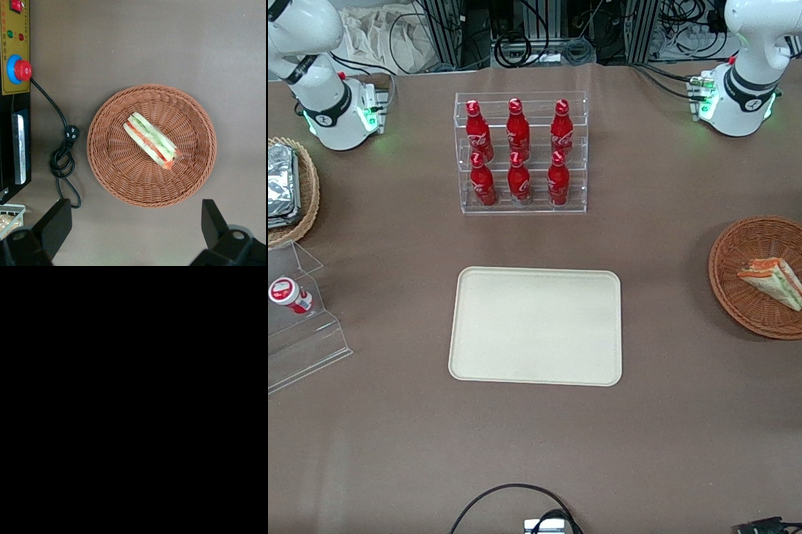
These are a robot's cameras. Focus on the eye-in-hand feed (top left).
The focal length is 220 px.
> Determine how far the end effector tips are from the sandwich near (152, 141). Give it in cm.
29.4 cm
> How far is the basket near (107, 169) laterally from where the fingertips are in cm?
10.2 cm to the left
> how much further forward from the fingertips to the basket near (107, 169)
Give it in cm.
37.1 cm
